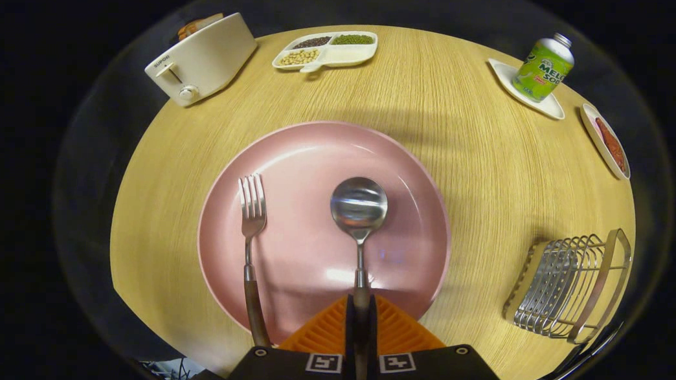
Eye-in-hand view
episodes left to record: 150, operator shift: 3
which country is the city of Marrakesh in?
Morocco
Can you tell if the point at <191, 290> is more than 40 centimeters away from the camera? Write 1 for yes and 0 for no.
0
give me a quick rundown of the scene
A gripper is reaching over a large pink plate with a fork and a spoon on a light wood-look table. Around it are a white toaster, a divided white dish with beans or grains in it, a green drink container on a small white dish, and a wire rack. There's also a small white dish with something reddish on it at the right edge.
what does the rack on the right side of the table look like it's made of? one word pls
Metal
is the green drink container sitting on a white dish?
Yes, it is.
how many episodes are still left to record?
There are 150 episodes left to record.
